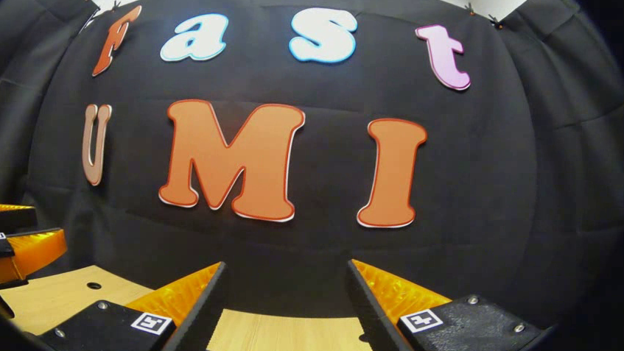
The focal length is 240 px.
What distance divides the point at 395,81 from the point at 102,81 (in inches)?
37.35

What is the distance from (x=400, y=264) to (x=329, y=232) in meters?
0.211

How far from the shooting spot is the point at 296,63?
530mm

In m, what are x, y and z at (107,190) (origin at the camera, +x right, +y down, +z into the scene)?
(-0.641, 0.054, 0.566)

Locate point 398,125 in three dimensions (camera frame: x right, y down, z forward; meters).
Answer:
(0.203, -0.130, 0.526)

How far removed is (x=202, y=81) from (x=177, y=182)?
0.307 m

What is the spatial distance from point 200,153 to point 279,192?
0.221 m

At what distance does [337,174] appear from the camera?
1.742 feet

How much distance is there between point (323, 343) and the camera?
49.0 centimetres

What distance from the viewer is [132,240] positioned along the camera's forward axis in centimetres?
56.3

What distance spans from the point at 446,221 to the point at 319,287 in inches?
14.51

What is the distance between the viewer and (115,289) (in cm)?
52.9

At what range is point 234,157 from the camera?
53.2 centimetres

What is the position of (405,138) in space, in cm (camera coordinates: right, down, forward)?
(21.8, -9.6, 52.7)

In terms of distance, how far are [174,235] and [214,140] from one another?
1.020 feet

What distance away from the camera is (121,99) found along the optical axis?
55.5 cm

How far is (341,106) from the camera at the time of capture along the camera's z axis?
1.735 ft

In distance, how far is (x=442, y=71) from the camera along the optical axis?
0.528 metres
